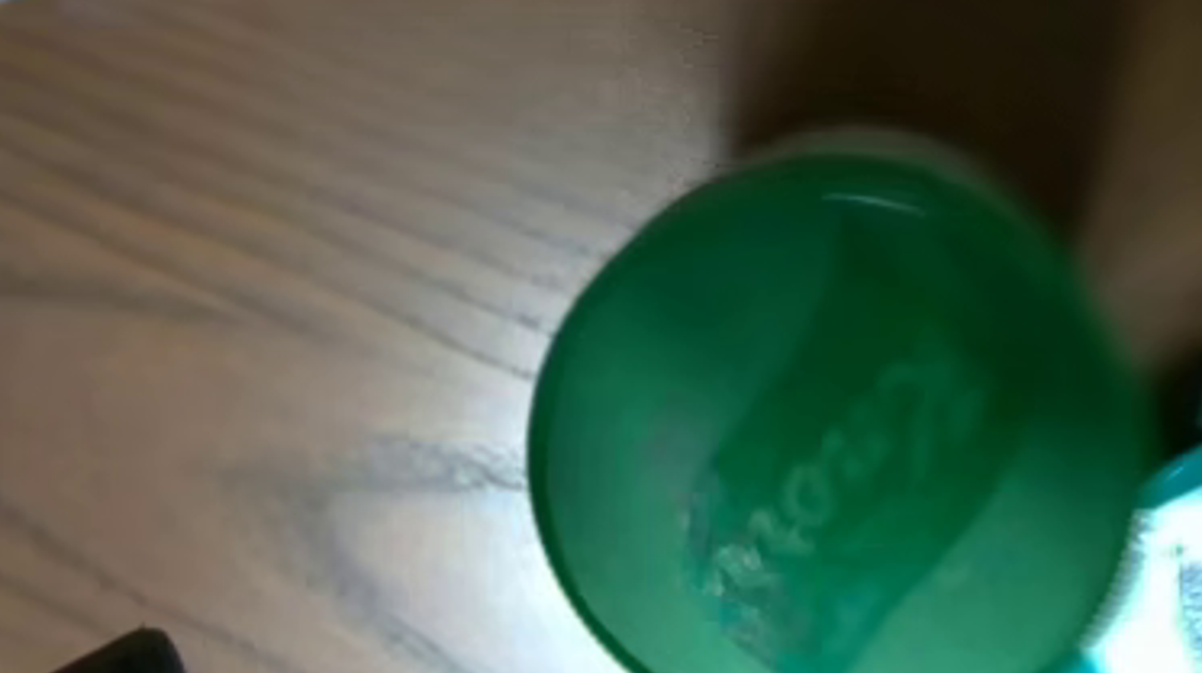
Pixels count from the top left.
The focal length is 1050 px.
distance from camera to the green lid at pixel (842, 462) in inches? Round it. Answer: 4 in.
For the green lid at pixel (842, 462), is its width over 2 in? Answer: Yes.
